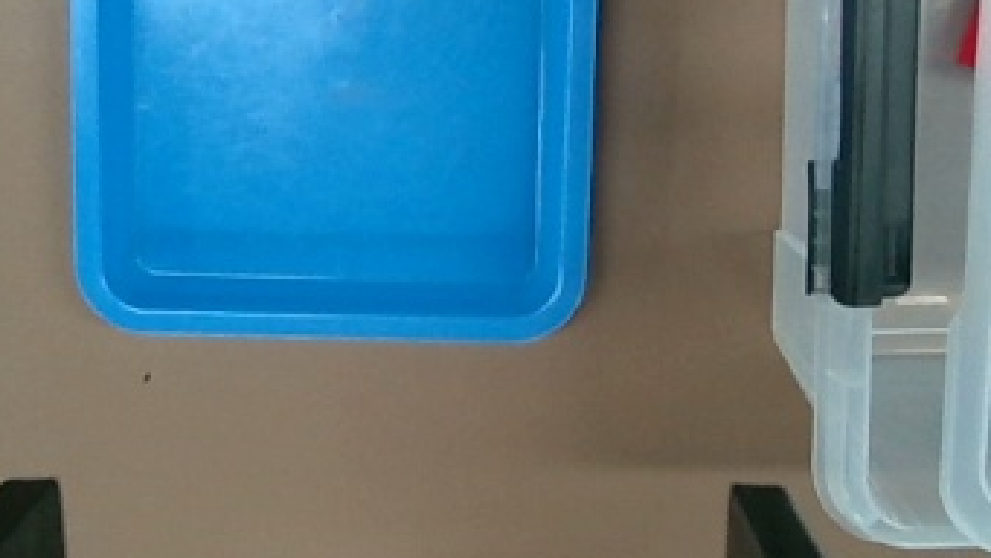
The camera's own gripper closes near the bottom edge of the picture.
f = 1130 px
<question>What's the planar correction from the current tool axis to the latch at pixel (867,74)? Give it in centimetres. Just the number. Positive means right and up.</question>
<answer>16.5, 5.8</answer>
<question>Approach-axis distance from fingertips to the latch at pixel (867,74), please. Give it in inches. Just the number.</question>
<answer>10.9</answer>
